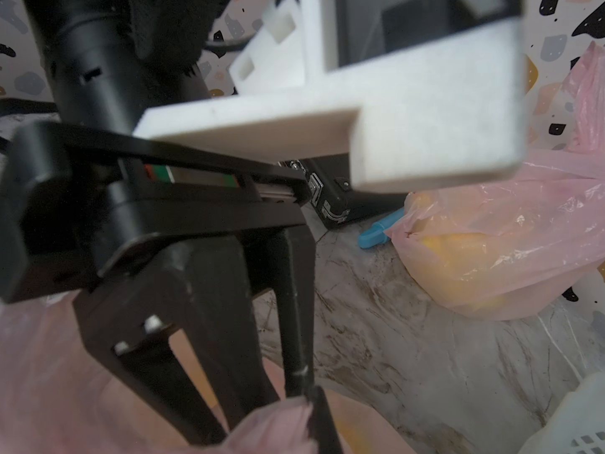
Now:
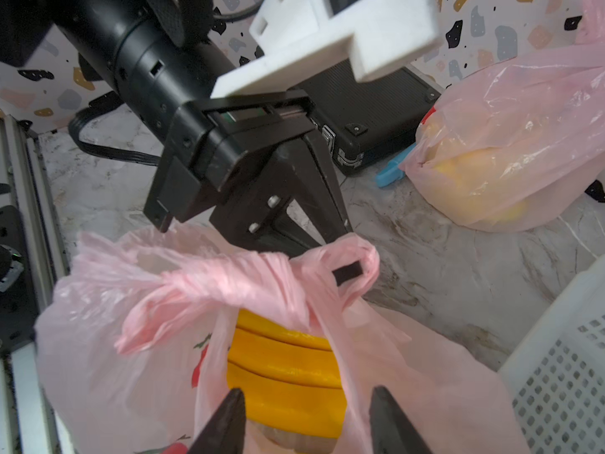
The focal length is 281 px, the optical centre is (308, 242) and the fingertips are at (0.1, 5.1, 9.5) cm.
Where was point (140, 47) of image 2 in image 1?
[86, 44]
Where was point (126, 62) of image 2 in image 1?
[62, 55]
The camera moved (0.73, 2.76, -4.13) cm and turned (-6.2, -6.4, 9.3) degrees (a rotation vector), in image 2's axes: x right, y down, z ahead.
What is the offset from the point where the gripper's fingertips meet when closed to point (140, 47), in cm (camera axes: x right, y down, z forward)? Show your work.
Same point in image 1: (86, 44)
Lens distortion: small
Without the rotation = (86, 44) rotated by (6.2, 6.4, -9.3) degrees = (89, 52)
Parallax in x = 89 - 140 = -51 px
Pixels from centre = 89 - 308 = -219 px
Depth = (focal length × move right - pixels from centre × move ahead) / parallax = (281 × 0.73 - (-219) × (-4.13)) / (-51) = (205.13 - 904.47) / (-51) = -699.34 / (-51) = 13.7 cm
Right of the camera ≈ -8.2 cm
Down from the camera ≈ -8.8 cm
From the fingertips = (right, down, depth) - fingertips = (-8.2, -8.8, 13.7) - (0.1, 5.1, 9.5) = (-8.3, -13.9, 4.2) cm
Would the fingertips close on that exact spot? no
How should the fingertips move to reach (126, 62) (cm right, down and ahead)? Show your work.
Same point in image 1: (62, 55)
Lens distortion: small
Without the rotation = (62, 55) rotated by (6.2, 6.4, -9.3) degrees = (71, 69)
Parallax in x = 71 - 126 = -55 px
Pixels from centre = 71 - 308 = -237 px
Depth = (focal length × move right - pixels from centre × move ahead) / parallax = (281 × 0.73 - (-237) × (-4.13)) / (-55) = (205.13 - 978.81) / (-55) = -773.68 / (-55) = 14.1 cm
Right of the camera ≈ -9.1 cm
Down from the camera ≈ -8.4 cm
From the fingertips = (right, down, depth) - fingertips = (-9.1, -8.4, 14.1) - (0.1, 5.1, 9.5) = (-9.2, -13.5, 4.6) cm
Would the fingertips close on that exact spot? no
